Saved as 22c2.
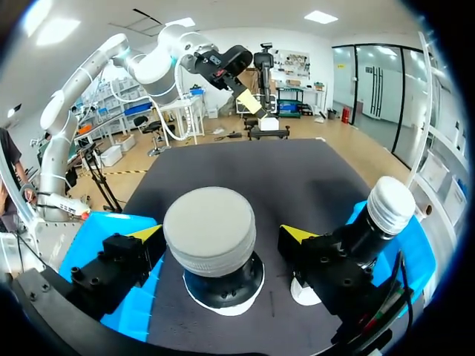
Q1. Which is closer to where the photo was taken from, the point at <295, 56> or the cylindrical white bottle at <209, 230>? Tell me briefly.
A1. The cylindrical white bottle at <209, 230> is closer to the camera.

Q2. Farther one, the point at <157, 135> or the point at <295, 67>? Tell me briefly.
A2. Looks like the point at <295, 67>.

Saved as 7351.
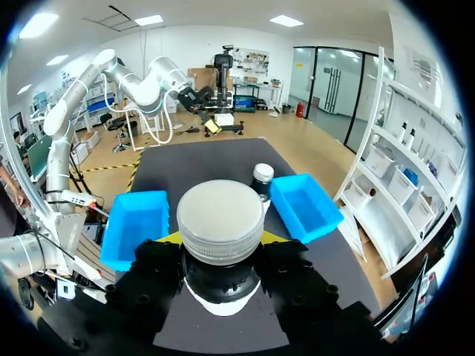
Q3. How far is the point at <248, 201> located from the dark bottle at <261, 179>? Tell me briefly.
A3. It comes to 0.24m.

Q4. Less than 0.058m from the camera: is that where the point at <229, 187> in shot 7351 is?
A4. No

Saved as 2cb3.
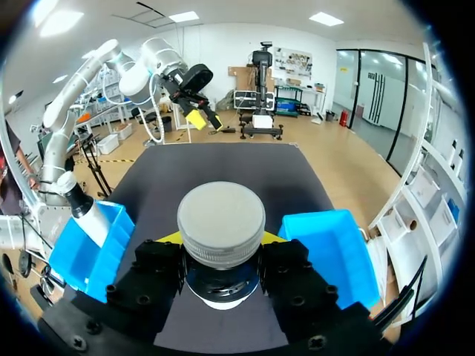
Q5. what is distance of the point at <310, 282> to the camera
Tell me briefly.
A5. 0.06m or so.

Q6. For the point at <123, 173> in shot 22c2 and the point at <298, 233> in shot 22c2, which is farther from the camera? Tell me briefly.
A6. Looks like the point at <123, 173> in shot 22c2.

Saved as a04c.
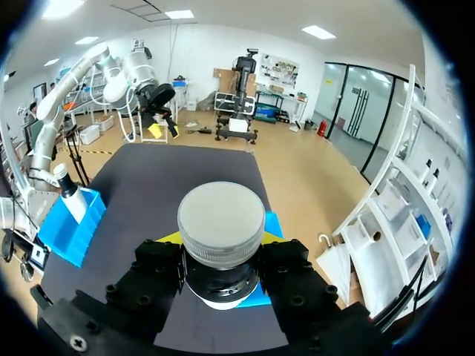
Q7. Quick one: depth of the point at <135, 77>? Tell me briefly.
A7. The camera is 0.37m from the point at <135, 77>.

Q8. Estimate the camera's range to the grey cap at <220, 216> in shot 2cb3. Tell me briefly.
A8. It's about 0.08m away.

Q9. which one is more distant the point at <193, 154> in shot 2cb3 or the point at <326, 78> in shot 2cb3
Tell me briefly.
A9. The point at <326, 78> in shot 2cb3 is more distant.

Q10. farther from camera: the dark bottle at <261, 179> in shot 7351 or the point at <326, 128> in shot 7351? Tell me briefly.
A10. The farther one is the point at <326, 128> in shot 7351.

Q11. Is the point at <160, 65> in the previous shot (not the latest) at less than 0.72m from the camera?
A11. Yes

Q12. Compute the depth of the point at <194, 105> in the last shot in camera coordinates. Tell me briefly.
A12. 3.71m or so.

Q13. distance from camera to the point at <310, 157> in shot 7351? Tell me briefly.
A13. About 2.33m from the camera.

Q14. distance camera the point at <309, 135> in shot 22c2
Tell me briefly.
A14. The point at <309, 135> in shot 22c2 sits about 2.55m away.

